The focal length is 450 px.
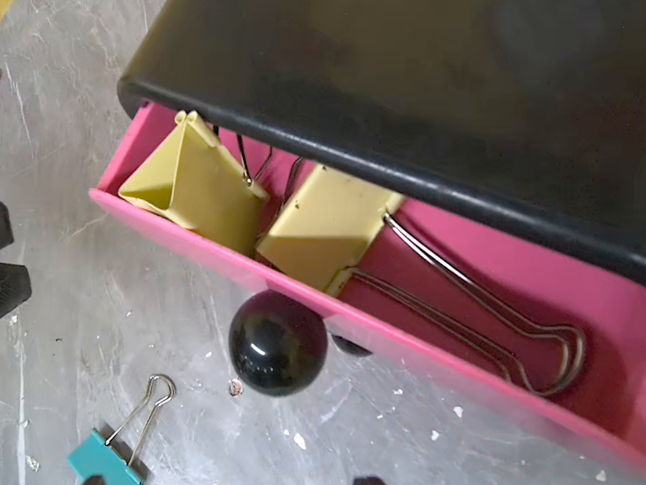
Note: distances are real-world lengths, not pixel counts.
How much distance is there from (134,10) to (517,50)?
42.2 centimetres

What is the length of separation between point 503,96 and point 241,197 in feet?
0.267

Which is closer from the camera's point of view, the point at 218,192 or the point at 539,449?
the point at 218,192

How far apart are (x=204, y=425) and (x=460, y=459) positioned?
148mm

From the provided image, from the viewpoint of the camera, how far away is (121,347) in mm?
313

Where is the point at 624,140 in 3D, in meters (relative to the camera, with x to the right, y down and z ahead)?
(0.062, -0.020, 0.113)

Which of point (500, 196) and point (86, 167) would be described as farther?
point (86, 167)

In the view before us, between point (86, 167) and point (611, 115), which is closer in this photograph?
point (611, 115)

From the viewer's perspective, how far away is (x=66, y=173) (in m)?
0.376

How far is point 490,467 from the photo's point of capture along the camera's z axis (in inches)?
10.32

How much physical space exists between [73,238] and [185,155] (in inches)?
10.81

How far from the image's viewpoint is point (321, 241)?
0.158 m

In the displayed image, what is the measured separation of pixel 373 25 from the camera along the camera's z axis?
13.4cm

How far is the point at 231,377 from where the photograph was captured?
295mm

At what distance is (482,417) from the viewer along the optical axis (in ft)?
0.886

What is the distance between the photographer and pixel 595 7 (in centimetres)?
12.5

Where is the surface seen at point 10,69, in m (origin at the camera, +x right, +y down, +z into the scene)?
(-0.342, -0.179, 0.438)

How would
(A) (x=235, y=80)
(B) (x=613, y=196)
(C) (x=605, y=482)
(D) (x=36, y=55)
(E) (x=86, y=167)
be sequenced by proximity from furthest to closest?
1. (D) (x=36, y=55)
2. (E) (x=86, y=167)
3. (C) (x=605, y=482)
4. (A) (x=235, y=80)
5. (B) (x=613, y=196)

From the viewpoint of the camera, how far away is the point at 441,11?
0.132 meters

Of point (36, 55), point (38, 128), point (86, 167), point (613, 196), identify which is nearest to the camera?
point (613, 196)

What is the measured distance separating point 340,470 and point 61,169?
1.074 feet

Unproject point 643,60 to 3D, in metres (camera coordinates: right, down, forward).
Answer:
(0.068, -0.038, 0.119)
